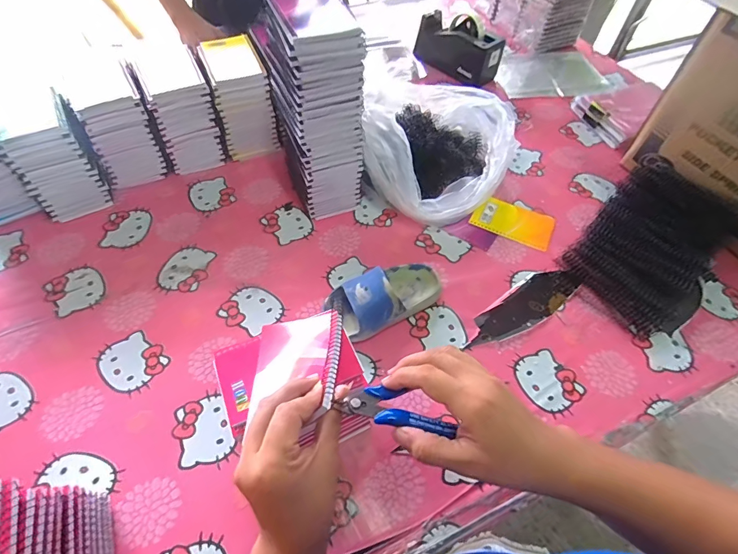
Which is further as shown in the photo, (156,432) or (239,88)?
(239,88)

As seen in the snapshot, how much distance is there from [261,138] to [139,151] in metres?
0.203

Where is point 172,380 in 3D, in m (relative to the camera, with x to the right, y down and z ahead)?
(-0.252, 0.131, 0.513)

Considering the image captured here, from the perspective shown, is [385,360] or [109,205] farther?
[109,205]

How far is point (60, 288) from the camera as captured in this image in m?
0.581

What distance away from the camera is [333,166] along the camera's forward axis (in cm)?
60.8

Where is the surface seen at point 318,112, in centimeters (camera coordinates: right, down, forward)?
(-6.6, -21.5, 53.0)

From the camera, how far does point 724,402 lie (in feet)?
4.530

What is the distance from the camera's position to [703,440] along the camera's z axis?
1.315 m

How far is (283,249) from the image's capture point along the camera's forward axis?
0.637 meters

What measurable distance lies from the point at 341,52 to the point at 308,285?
0.309 metres

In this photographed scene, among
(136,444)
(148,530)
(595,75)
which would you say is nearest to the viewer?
(148,530)

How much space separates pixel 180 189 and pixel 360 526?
0.591 metres

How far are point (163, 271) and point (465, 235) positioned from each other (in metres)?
0.476

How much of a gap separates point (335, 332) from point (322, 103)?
310mm

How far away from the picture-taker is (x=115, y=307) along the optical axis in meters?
0.565

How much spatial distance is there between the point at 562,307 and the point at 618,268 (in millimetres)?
110

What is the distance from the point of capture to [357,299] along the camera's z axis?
536 mm

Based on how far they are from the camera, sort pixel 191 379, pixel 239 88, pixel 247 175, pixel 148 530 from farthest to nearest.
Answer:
pixel 247 175 > pixel 239 88 > pixel 191 379 > pixel 148 530

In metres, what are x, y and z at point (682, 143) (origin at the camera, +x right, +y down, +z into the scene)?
(0.508, -0.215, 0.661)

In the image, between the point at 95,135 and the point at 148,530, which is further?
the point at 95,135

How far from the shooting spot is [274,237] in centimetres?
65.1

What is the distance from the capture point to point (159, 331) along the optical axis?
549 millimetres
